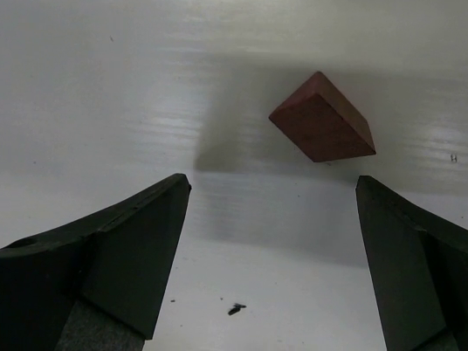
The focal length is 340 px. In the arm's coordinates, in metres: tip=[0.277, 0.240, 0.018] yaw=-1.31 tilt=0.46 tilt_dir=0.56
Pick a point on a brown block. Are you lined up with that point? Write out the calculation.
Brown block: at (318, 119)
Going straight down, the gripper lands at: (273, 175)
Error right in the image ≈ 0.020 m
Error up in the image ≈ 0.035 m
Image right, in the arm's axes = (cos(yaw), sin(yaw)) = (cos(-1.31), sin(-1.31)) = (0.258, -0.966)
Image up, in the arm's axes = (-sin(yaw), cos(yaw)) = (0.966, 0.258)
Move = error right × image right + error up × image up = 0.020 × (0.258, -0.966) + 0.035 × (0.966, 0.258) = (0.039, -0.010) m
Goal = tip + move = (0.277, 0.240) + (0.039, -0.010) = (0.316, 0.230) m
Length of the move = √(0.039² + (-0.010)²) = 0.040 m
Lined up (within 0.02 m)? 0.040 ≥ 0.02, so no
